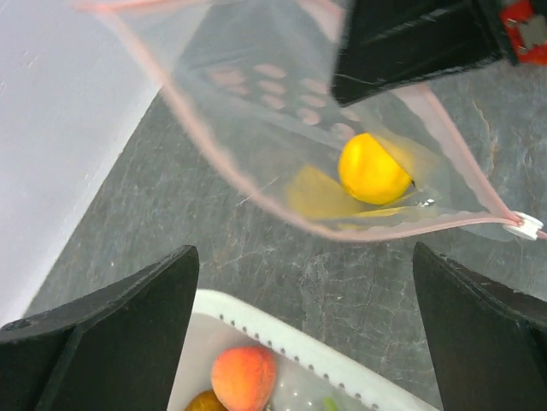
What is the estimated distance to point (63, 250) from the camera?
641mm

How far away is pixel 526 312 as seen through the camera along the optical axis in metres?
0.076

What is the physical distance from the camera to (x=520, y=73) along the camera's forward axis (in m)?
0.412

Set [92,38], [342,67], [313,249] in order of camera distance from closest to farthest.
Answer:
[342,67] < [313,249] < [92,38]

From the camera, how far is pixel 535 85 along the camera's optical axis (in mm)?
398

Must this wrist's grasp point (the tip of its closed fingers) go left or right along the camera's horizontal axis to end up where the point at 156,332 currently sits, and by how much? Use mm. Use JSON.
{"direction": "left", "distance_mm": 46}

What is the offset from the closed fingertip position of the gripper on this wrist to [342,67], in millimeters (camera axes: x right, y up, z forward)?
(18, 81, 15)

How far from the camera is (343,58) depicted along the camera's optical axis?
161 mm

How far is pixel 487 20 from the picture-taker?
0.362 feet

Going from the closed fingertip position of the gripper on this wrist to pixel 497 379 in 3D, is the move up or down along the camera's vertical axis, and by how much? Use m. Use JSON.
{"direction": "down", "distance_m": 0.020}

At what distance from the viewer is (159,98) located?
2.306 ft

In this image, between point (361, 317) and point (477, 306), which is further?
point (361, 317)

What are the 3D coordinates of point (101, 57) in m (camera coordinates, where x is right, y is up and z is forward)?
(-0.286, 0.247, 0.645)

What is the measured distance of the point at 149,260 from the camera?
54.7cm

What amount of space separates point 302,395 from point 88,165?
52.7 centimetres

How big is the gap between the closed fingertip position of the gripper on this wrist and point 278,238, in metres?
0.320

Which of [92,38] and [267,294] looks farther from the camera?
[92,38]

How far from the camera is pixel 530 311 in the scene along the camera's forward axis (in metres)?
0.077

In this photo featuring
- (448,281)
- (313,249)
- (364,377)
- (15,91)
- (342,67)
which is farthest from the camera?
(15,91)

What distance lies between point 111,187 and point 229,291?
0.321 meters

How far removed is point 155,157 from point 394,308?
17.90 inches

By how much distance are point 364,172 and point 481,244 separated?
0.146 meters

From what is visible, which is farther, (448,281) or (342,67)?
(342,67)

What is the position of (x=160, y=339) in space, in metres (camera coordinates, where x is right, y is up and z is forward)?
(-0.033, -0.040, 0.113)

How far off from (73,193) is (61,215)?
0.134 ft

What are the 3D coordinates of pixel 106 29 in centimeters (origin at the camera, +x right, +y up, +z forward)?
(-27.6, 29.3, 64.1)

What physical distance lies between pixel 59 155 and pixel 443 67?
641 millimetres
